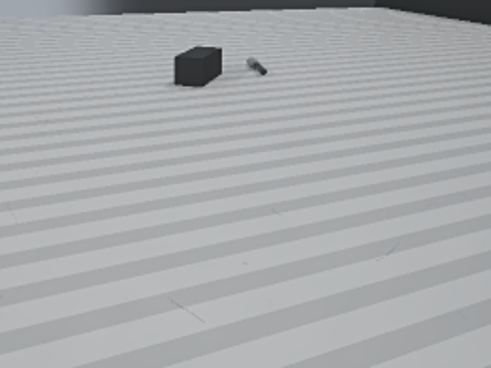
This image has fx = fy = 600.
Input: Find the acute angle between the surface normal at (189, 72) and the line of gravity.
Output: 90°.
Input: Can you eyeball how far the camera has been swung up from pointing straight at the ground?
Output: 68°.
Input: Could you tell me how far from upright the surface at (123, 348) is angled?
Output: 90°.
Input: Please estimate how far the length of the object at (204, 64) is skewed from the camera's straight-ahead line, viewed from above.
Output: 13°.
